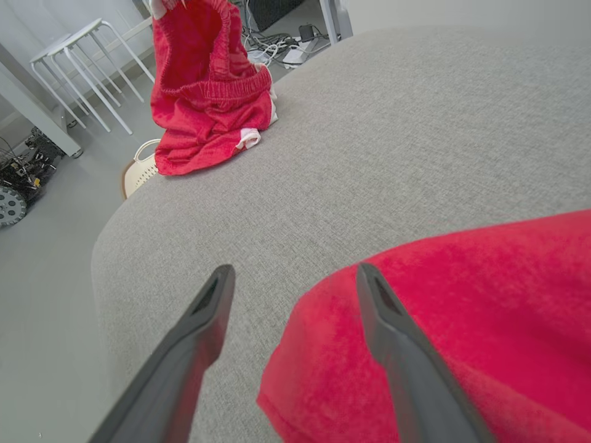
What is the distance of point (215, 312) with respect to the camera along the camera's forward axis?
8.1 cm

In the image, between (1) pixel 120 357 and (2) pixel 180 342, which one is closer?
(2) pixel 180 342

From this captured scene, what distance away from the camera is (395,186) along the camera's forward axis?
19.7 cm

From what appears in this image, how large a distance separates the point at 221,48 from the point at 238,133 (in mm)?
75

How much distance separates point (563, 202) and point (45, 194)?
2569 millimetres

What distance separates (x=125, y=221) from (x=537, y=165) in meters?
0.367

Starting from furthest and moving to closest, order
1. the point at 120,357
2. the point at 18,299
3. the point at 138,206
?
the point at 18,299 > the point at 138,206 > the point at 120,357

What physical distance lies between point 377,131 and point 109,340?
0.266 meters

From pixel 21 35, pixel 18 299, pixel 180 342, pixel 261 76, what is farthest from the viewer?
pixel 21 35

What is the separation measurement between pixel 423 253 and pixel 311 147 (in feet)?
0.540

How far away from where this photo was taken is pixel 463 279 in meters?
0.115

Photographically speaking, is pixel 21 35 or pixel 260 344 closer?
pixel 260 344

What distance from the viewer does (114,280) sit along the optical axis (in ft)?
0.901

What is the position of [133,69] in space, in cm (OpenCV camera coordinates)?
(-132.6, -124.7, 253.6)

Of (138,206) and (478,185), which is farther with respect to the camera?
(138,206)

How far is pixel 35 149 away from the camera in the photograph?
2.031 m

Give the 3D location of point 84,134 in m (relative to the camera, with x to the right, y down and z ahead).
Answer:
(-1.692, -0.696, 2.424)

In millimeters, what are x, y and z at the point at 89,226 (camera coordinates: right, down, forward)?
(-1014, 23, 1465)

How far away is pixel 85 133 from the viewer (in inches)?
95.08

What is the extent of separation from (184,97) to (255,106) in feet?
0.225

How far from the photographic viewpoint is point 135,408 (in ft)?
0.177

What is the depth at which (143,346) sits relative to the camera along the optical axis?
0.670 feet

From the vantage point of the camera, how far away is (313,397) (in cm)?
10.7
